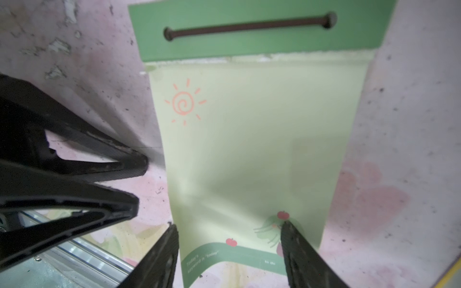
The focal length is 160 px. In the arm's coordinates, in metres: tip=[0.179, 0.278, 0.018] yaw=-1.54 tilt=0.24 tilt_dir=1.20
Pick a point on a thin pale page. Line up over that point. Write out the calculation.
Thin pale page: at (255, 116)
Spot straight below the gripper: (231, 223)
Offset right in the picture ≈ 0.011 m
Offset up in the picture ≈ 0.065 m
Picture right, in the arm's axes = (cos(yaw), sin(yaw)) = (cos(-1.54), sin(-1.54)) = (0.031, -1.000)
Picture up, in the arm's axes = (-sin(yaw), cos(yaw)) = (1.000, 0.031)
Move = offset right × picture right + offset up × picture up = 0.011 × (0.031, -1.000) + 0.065 × (1.000, 0.031) = (0.065, -0.009) m
Goal = tip + move = (0.179, 0.278) + (0.065, -0.009) = (0.244, 0.269) m
Distance to move = √(0.065² + (-0.009)²) = 0.066 m
Lined up before moving (within 0.02 m)? 0.066 ≥ 0.02, so no
